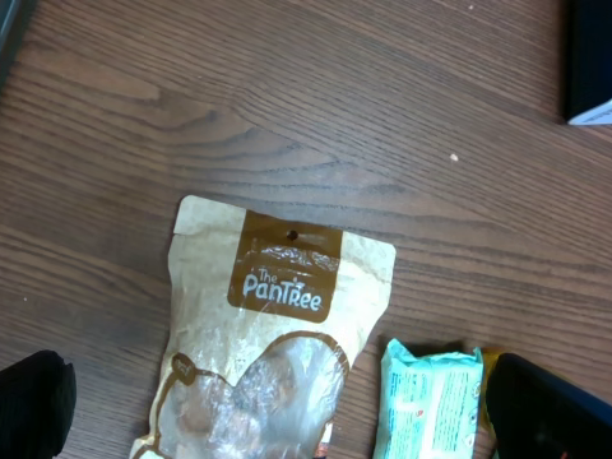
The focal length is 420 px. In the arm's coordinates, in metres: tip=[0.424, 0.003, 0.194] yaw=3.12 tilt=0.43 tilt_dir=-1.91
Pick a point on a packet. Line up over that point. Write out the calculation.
Packet: at (432, 384)
Spot straight below the gripper: (227, 269)
Error right in the picture ≈ 0.145 m
Error up in the picture ≈ -0.082 m
Picture right, in the arm's axes = (cos(yaw), sin(yaw)) = (cos(3.12), sin(3.12)) = (-1.000, 0.022)
Picture up, in the arm's axes = (-sin(yaw), cos(yaw)) = (-0.022, -1.000)
Move = error right × picture right + error up × picture up = 0.145 × (-1.000, 0.022) + (-0.082) × (-0.022, -1.000) = (-0.143, 0.085) m
New position = tip + move = (0.424, 0.003) + (-0.143, 0.085) = (0.281, 0.088) m
Length of the move = √((-0.143)² + 0.085²) = 0.166 m
Lined up before the move (within 0.02 m)? 0.166 ≥ 0.02, so no
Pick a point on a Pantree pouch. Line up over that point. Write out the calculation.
Pantree pouch: at (282, 282)
Spot straight below the gripper: (227, 269)
Error right in the picture ≈ 0.036 m
Error up in the picture ≈ -0.008 m
Picture right, in the arm's axes = (cos(yaw), sin(yaw)) = (cos(3.12), sin(3.12)) = (-1.000, 0.022)
Picture up, in the arm's axes = (-sin(yaw), cos(yaw)) = (-0.022, -1.000)
Move = error right × picture right + error up × picture up = 0.036 × (-1.000, 0.022) + (-0.008) × (-0.022, -1.000) = (-0.036, 0.009) m
New position = tip + move = (0.424, 0.003) + (-0.036, 0.009) = (0.388, 0.012) m
Length of the move = √((-0.036)² + 0.009²) = 0.037 m
Lined up before the move (within 0.02 m)? 0.037 ≥ 0.02, so no
